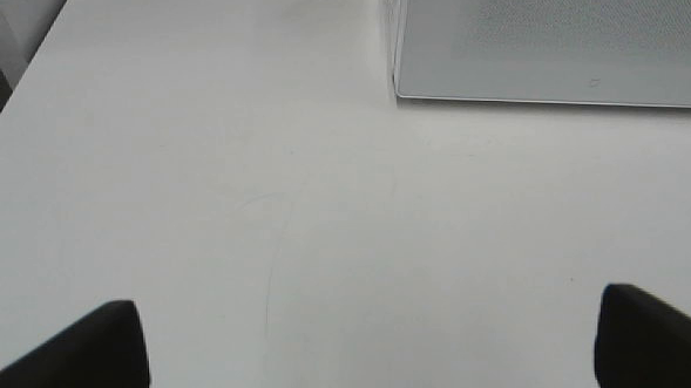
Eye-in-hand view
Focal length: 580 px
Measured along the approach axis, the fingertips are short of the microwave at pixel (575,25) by 39 centimeters.
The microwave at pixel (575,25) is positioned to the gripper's right.
